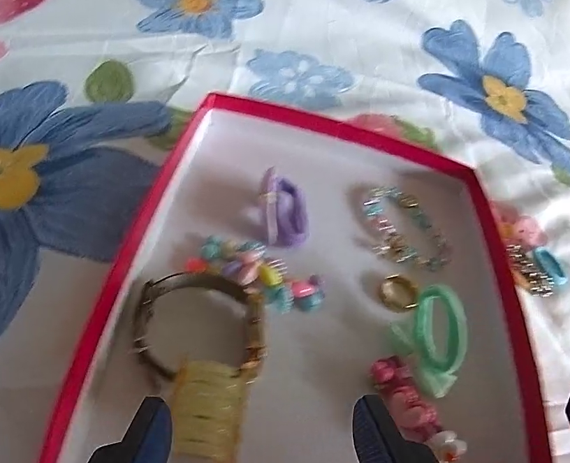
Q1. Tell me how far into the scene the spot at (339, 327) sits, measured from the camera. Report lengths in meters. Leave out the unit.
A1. 0.212

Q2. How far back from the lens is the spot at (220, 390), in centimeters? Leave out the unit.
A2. 14.4

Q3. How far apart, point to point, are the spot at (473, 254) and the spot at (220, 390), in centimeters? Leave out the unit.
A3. 20.5

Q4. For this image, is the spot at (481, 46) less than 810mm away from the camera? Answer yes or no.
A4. yes

